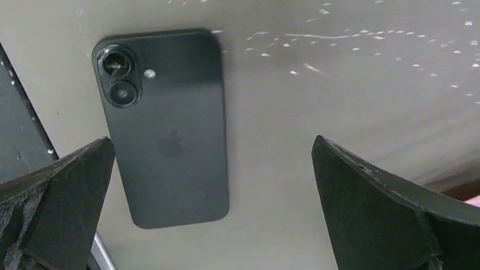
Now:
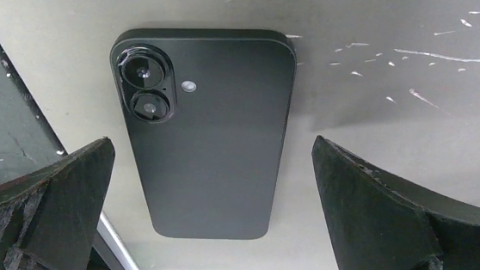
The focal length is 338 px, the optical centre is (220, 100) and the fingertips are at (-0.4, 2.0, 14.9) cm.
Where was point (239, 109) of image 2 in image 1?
[188, 90]
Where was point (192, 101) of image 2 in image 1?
[153, 86]
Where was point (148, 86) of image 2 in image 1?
[120, 75]
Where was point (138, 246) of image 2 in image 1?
[118, 249]
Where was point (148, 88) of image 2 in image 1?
[120, 77]
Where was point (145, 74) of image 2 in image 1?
[118, 66]
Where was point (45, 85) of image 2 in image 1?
[40, 89]
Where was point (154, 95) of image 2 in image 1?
[125, 83]
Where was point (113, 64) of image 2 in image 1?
[94, 61]
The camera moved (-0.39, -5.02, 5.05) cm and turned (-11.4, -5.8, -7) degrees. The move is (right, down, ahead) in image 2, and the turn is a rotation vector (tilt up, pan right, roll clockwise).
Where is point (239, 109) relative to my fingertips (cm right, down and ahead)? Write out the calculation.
Match in image 1: (188, 90)
Lens distortion: small
Corrected for the turn = (188, 90) rotated by (11.4, 5.8, 7) degrees = (228, 20)
Parallax in y = 20 − 109 = -89 px
Pixels from centre = 20 − 100 = -80 px
Depth = (focal length × move down − pixels from centre × move ahead) ÷ parallax = (338 × (-5.02) − (-80) × 5.05) ÷ (-89) = (-1696.76 − (-404)) ÷ (-89) = -1292.76 ÷ (-89) = 14.5 cm
Right of the camera = (x − centre x) × depth ÷ focal length = (239 − 220) × 14.5 ÷ 338 = 0.8 cm
Down from the camera = (y − centre y) × depth ÷ focal length = (109 − 100) × 14.5 ÷ 338 = 0.4 cm
Offset = (right, down, depth) − fingertips = (0.8, 0.4, 14.5) − (-0.4, 2.0, 14.9) = (1.2, -1.6, -0.4) cm
Between the fingers? maybe
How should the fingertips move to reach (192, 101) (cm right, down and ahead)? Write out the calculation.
Match in image 1: (153, 86)
Lens distortion: small
Corrected for the turn = (153, 86) rotated by (11.4, 5.8, 7) degrees = (193, 12)
Parallax in y = 12 − 101 = -89 px
Pixels from centre = 12 − 100 = -88 px
Depth = (focal length × move down − pixels from centre × move ahead) ÷ parallax = (338 × (-5.02) − (-88) × 5.05) ÷ (-89) = (-1696.76 − (-444.4)) ÷ (-89) = -1252.36 ÷ (-89) = 14.1 cm
Right of the camera = (x − centre x) × depth ÷ focal length = (192 − 220) × 14.1 ÷ 338 = -1.2 cm
Down from the camera = (y − centre y) × depth ÷ focal length = (101 − 100) × 14.1 ÷ 338 = 0.0 cm
Offset = (right, down, depth) − fingertips = (-1.2, 0.0, 14.1) − (-0.4, 2.0, 14.9) = (-0.8, -2.0, -0.8) cm
Between the fingers? maybe
